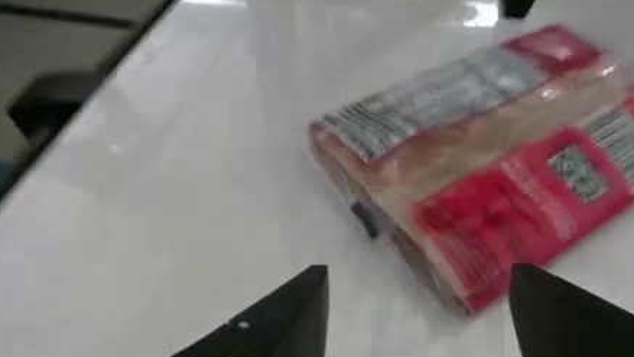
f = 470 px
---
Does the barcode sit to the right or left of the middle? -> right
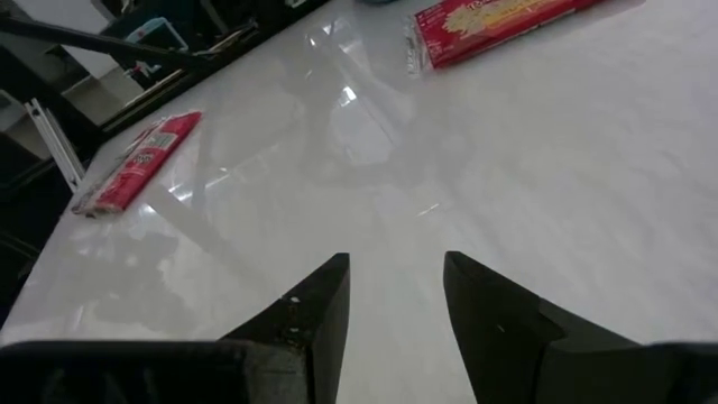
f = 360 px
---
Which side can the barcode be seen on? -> left
